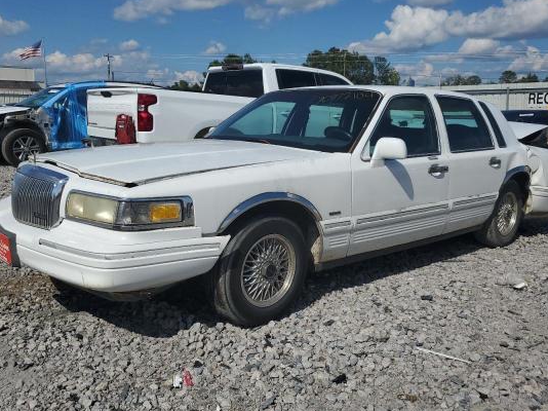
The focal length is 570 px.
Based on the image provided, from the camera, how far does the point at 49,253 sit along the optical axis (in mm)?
3369

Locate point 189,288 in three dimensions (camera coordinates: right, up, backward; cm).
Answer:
(-65, -63, -432)

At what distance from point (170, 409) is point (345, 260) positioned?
6.21ft

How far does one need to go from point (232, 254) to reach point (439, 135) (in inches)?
97.6

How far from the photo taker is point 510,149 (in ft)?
19.4

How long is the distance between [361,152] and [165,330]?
1.92 metres

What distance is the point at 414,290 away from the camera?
15.3ft

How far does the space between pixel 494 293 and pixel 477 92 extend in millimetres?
21719

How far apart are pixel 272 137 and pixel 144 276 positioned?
6.21 ft

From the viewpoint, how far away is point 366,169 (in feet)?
14.0

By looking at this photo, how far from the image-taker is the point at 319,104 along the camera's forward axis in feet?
15.7

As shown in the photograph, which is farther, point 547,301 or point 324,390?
point 547,301

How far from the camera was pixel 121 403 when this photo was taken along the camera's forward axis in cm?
295

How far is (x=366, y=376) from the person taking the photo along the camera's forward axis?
3.25m

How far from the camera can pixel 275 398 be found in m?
3.02

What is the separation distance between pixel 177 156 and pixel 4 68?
70.0 metres

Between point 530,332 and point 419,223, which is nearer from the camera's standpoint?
point 530,332

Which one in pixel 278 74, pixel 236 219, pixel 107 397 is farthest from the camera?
pixel 278 74

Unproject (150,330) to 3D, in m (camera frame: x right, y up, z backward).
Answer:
(-0.82, -0.83, -3.78)

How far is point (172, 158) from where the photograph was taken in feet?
12.3

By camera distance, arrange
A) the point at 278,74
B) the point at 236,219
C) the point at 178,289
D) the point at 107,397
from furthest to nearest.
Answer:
the point at 278,74 > the point at 178,289 > the point at 236,219 > the point at 107,397

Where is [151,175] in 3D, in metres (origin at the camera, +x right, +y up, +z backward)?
(-0.73, 0.18, -3.37)

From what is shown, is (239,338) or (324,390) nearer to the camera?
(324,390)
